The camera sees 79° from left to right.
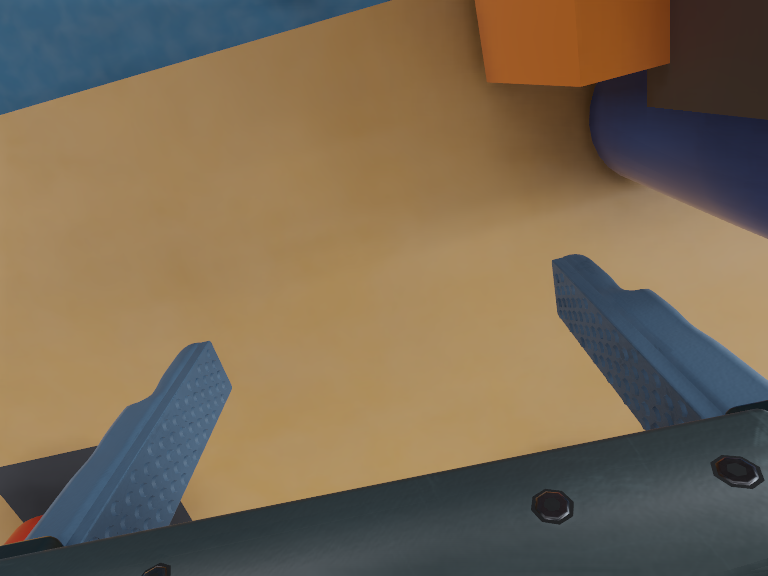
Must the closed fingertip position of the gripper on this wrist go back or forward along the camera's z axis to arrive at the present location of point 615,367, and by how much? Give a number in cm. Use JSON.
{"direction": "back", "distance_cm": 4.4}

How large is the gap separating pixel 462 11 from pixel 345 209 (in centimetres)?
9.9

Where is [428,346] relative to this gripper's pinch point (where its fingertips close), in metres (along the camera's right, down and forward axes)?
(0.025, 0.020, 0.111)

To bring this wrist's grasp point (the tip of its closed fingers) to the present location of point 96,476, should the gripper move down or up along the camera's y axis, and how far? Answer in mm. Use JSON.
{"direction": "down", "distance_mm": 28}

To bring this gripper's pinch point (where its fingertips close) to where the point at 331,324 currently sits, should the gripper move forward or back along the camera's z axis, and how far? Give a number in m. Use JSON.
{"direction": "forward", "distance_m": 0.104}

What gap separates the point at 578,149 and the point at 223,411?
0.24 m

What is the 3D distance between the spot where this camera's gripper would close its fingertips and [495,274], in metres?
0.11

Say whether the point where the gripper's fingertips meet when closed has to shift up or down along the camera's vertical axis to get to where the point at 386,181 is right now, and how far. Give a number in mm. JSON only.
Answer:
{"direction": "up", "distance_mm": 64}

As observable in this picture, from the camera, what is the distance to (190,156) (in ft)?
0.72

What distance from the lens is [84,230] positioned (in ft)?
0.76

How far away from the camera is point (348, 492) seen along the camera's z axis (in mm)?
64

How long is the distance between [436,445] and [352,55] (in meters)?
0.22

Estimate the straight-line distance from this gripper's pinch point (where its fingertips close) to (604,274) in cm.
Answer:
6.7

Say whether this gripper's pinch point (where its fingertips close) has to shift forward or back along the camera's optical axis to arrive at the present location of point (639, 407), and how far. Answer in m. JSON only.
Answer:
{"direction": "back", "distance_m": 0.051}

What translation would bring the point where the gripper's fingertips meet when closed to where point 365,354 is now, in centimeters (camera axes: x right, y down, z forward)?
(-1.0, 2.5, 11.3)

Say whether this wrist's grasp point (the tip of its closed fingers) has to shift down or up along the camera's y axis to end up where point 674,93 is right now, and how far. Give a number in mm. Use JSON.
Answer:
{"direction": "up", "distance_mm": 57}

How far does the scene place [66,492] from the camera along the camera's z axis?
9.9 cm

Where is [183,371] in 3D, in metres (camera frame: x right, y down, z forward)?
(-0.059, 0.024, 0.137)

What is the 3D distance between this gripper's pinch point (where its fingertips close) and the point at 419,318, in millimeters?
106

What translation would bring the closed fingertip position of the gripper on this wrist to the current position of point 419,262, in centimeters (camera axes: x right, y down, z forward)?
(1.9, -2.6, 9.0)
